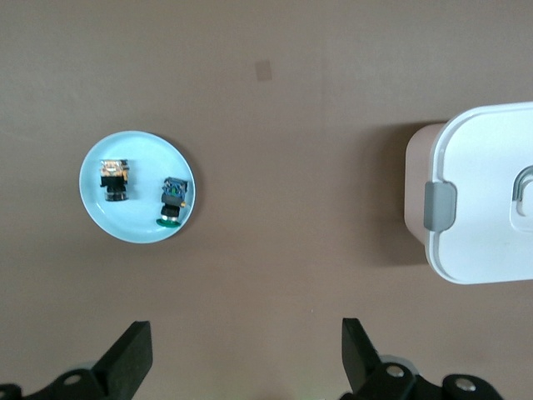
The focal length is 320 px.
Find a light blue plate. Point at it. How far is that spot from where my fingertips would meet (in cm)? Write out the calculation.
Where the fingertips would meet: pixel (248, 325), depth ≈ 16.4 cm
Light blue plate: pixel (154, 160), depth ≈ 53.1 cm
Ahead = object depth − fingertip depth = 53.1 − 16.4 = 36.7 cm
Right of the fingertips ≈ -17.9 cm
Down from the fingertips ≈ -13.4 cm
Distance = √(ahead² + right² + down²) = √(36.7² + (-17.9)² + (-13.4)²) = 43.0 cm
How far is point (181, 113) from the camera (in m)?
0.516
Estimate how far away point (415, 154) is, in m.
0.484
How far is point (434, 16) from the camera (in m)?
0.497
